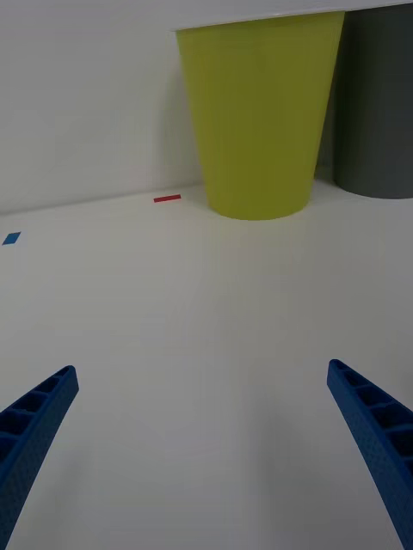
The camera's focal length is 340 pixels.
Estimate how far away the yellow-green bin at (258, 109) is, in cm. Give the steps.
Real size ≈ 22.6 cm
Edge pixels: (259, 19), (283, 215)
Size in pixels = √((283 - 259)² + (215 - 19)²) = 197 px
Depth = focal length × real size / size in pixels = 340 × 22.6 / 197 = 39.0 cm
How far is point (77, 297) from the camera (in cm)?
35.2
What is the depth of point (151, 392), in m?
0.242
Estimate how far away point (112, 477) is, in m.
0.191
